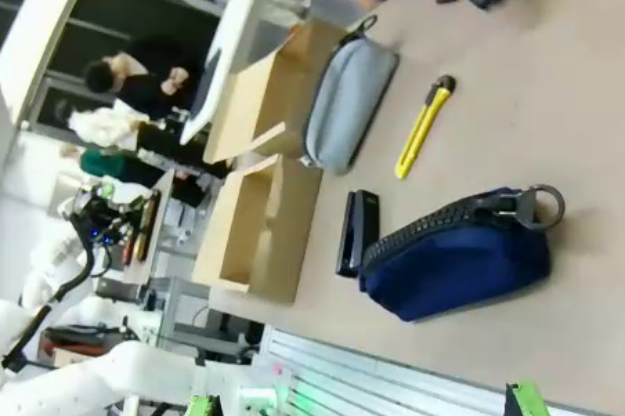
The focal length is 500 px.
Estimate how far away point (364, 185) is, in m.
0.73
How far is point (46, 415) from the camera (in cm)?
86.6
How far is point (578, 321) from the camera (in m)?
0.38
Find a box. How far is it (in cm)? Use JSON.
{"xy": [264, 250], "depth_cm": 81.6}
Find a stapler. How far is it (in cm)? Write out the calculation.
Pixel: (362, 205)
Edge pixels: (352, 277), (367, 191)
Apparent span = √((367 − 352)² + (277 − 191)²) = 87 px
Real span ≈ 11.8 cm
Depth = focal length × real span / apparent span = 500 × 11.8 / 87 = 67.8 cm
